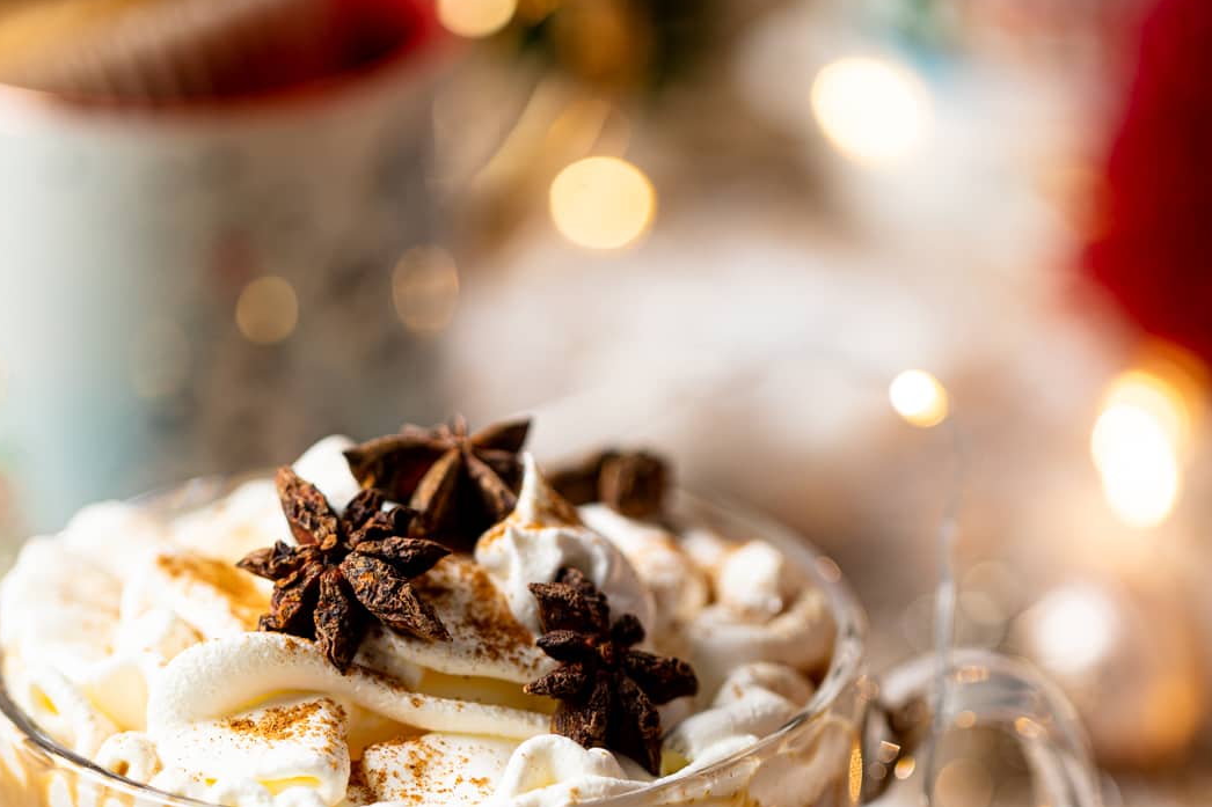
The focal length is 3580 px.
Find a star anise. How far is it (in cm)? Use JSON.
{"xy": [344, 570], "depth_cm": 40.3}
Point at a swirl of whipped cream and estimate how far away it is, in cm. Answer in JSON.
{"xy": [399, 708], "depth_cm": 40.2}
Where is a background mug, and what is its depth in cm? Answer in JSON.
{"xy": [146, 263], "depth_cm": 54.7}
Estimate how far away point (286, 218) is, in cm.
55.7
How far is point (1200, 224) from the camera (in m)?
0.651
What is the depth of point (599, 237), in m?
0.761
